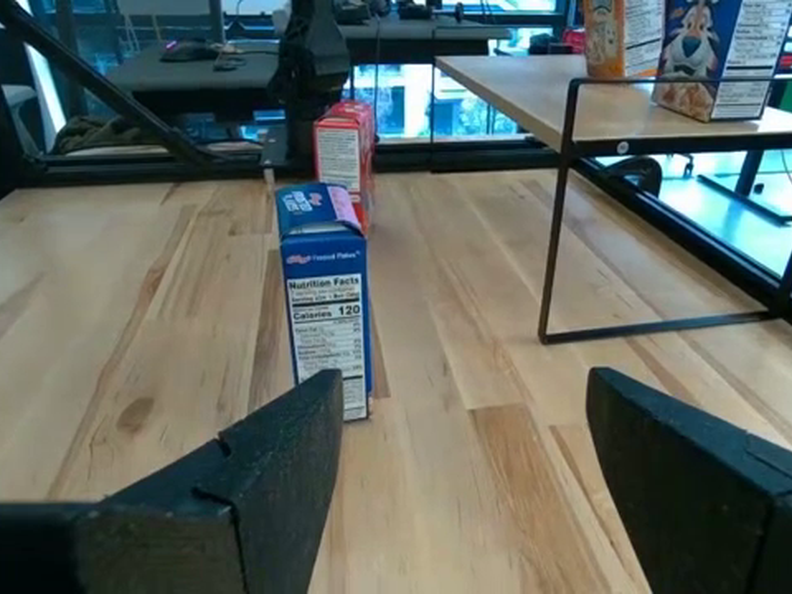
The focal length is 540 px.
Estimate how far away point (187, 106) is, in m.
0.99
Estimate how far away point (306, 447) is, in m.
0.08
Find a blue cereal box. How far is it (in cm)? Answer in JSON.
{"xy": [320, 233], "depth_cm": 25.5}
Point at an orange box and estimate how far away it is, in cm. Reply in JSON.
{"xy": [342, 126], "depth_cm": 45.6}
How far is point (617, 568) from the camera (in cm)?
24.2
